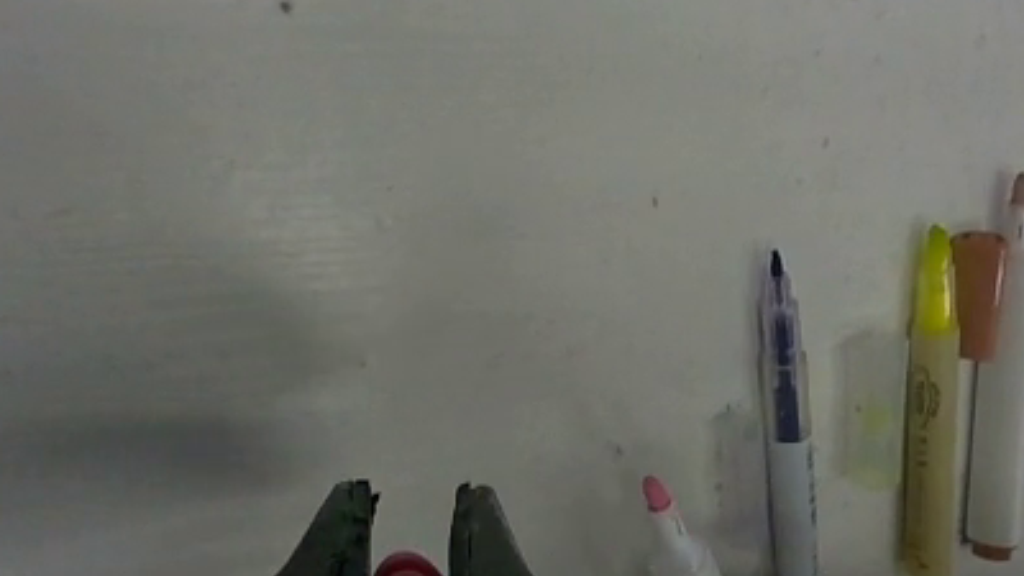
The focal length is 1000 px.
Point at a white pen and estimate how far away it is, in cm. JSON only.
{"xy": [1004, 377], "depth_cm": 25.5}
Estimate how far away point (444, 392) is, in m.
0.190
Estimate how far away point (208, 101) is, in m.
0.153
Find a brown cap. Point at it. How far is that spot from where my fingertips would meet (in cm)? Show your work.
Where the fingertips would meet: at (434, 493), depth ≈ 14.8 cm
Brown cap: at (981, 249), depth ≈ 23.6 cm
Forward = object depth - fingertip depth = 23.6 - 14.8 = 8.8 cm
Right of the fingertips ≈ 12.5 cm
Down from the fingertips ≈ -4.3 cm
Straight-line distance = √(forward² + right² + down²) = √(8.8² + 12.5² + (-4.3)²) = 15.9 cm
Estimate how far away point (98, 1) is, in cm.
14.2
